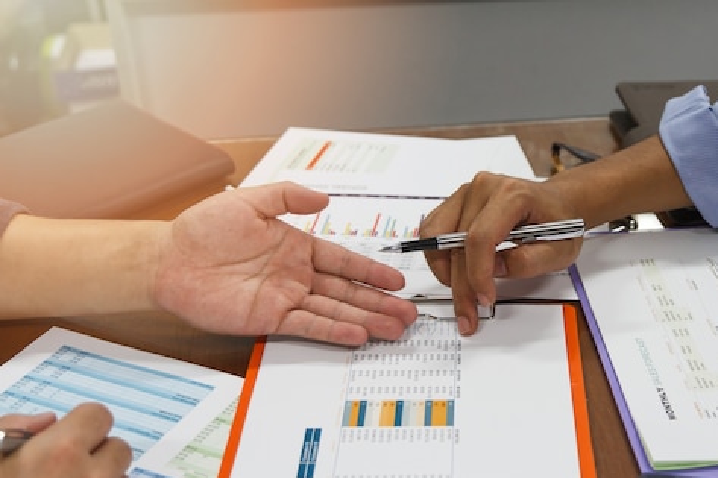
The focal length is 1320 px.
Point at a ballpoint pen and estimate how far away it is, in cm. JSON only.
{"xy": [513, 237], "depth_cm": 88.5}
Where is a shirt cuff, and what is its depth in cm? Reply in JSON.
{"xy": [711, 163], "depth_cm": 97.1}
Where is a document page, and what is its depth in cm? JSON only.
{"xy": [407, 475], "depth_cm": 74.2}
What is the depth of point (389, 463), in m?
0.75
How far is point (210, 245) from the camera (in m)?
0.87
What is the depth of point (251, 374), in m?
0.82
